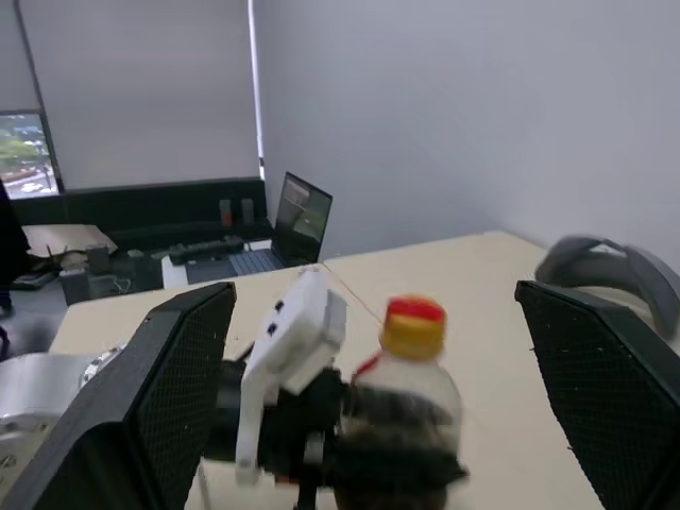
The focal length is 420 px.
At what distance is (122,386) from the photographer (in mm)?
61

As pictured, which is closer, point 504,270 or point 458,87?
point 504,270

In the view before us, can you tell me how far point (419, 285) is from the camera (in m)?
0.638

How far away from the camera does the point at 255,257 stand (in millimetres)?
1013

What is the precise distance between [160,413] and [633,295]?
65.2cm

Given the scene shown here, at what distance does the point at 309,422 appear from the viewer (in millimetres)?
210

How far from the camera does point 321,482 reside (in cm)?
21.0

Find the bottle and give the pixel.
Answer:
(410,397)

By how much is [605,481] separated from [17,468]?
0.234 metres

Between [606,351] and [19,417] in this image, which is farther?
[19,417]

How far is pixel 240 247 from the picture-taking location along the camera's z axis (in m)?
1.059

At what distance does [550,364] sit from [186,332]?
7.3cm

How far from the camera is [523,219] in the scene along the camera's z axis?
0.795 m

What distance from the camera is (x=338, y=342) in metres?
0.186

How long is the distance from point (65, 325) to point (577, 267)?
68.2 cm

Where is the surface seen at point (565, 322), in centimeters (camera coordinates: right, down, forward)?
(4.5, 1.3, 8.2)

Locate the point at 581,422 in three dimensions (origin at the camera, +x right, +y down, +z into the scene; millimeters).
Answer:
(46, 31, 77)

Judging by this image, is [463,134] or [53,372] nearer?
[53,372]
